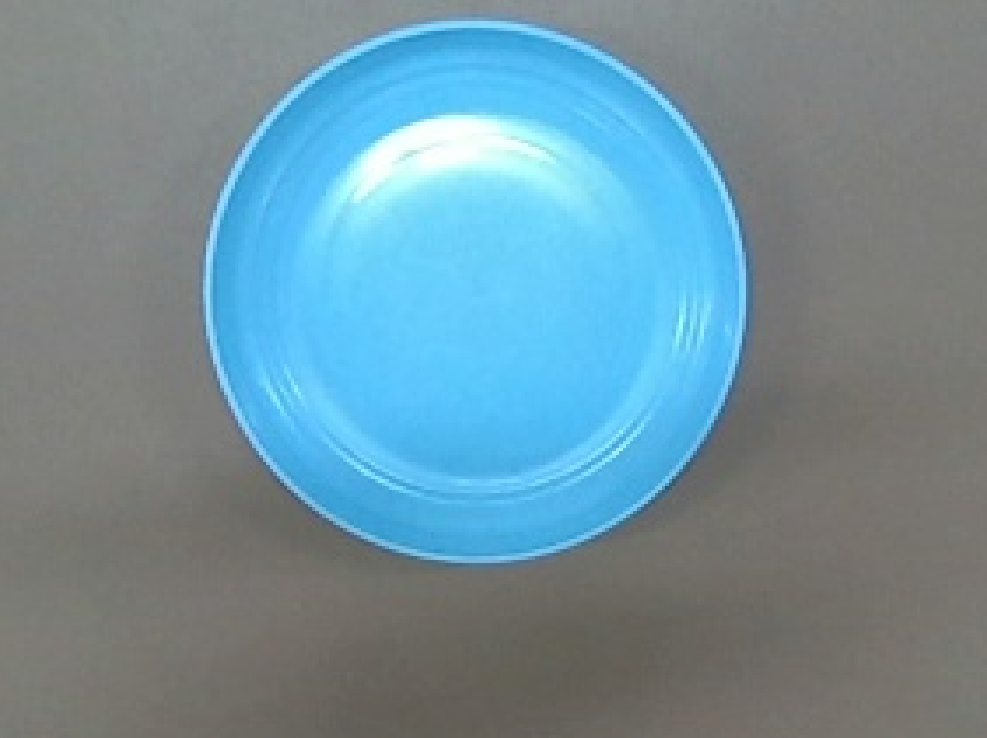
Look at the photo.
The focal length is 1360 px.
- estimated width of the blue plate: 195 millimeters
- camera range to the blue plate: 510 millimeters
